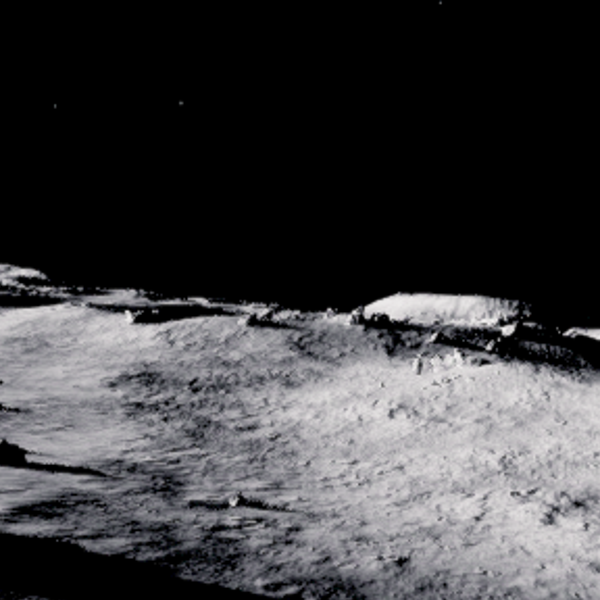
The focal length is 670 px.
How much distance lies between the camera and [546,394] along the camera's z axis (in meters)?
57.9

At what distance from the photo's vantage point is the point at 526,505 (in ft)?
90.7

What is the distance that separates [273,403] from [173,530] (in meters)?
49.4

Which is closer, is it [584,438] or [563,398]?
[584,438]

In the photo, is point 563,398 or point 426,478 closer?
point 426,478

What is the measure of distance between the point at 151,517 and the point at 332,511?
751 centimetres

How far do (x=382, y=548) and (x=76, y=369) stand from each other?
2786 inches

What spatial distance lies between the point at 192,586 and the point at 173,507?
939 cm

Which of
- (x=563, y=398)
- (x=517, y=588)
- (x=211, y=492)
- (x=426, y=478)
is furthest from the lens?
(x=563, y=398)

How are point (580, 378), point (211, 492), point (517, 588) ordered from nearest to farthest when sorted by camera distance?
point (517, 588) < point (211, 492) < point (580, 378)

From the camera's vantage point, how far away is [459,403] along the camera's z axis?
59.1 m

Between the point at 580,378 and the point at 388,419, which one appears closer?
the point at 388,419

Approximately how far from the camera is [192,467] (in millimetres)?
35663

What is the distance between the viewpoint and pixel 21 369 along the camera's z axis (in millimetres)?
80820

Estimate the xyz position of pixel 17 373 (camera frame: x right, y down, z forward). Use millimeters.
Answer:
(-30871, 9125, 77452)

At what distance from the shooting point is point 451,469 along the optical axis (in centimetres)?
3730

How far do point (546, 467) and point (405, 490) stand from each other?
32.7ft

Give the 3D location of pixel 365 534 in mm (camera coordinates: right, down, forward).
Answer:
(2131, 7668, 20455)

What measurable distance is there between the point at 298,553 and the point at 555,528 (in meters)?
11.4

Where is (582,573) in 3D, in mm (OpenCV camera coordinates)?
(7909, 7714, 16932)

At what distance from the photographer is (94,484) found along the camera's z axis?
26521 millimetres

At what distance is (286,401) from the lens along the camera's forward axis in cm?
6938

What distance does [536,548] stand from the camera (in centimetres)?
1956
